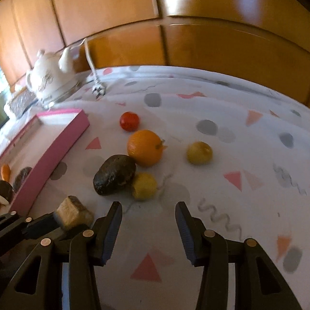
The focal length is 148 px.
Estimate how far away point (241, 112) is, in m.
0.17
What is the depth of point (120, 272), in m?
0.10
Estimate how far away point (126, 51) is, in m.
0.32
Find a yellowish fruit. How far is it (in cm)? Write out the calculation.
Position in the image: (144, 186)
Opposite edges: (144, 172), (144, 200)
Size in the image = 200 - 172 = 28 px
True size ~ 2.6 cm
Depth = focal length * true size / size in the image = 148 * 2.6 / 28 = 13.7 cm
